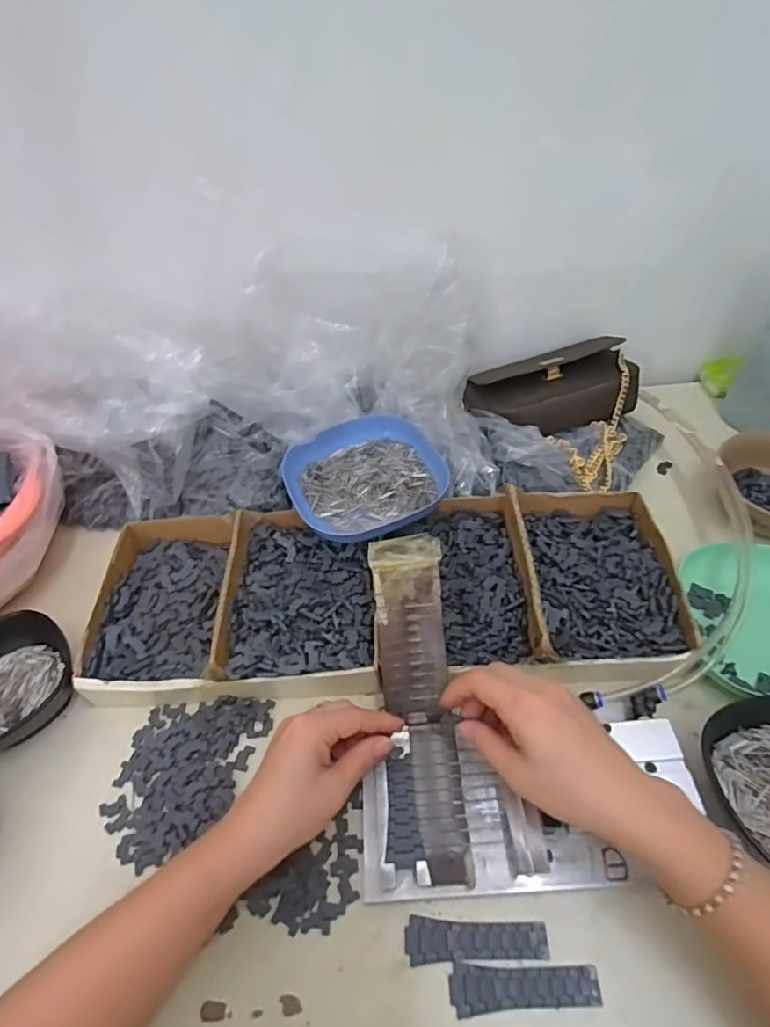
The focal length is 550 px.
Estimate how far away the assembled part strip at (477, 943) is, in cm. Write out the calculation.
Endpoints: (404, 941), (547, 941)
True size ≈ 8.7 cm
Size in pixels = 547 − 404 = 143 px
Distance from the camera = focal length × true size ÷ size in pixels = 550 × 8.7 ÷ 143 = 33.5 cm
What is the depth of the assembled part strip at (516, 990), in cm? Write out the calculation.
Endpoints: (449, 991), (598, 978)
True size ≈ 8.7 cm
Size in pixels = √((598 − 449)² + (991 − 978)²) = 150 px
Distance from the camera = focal length × true size ÷ size in pixels = 550 × 8.7 ÷ 150 = 31.9 cm
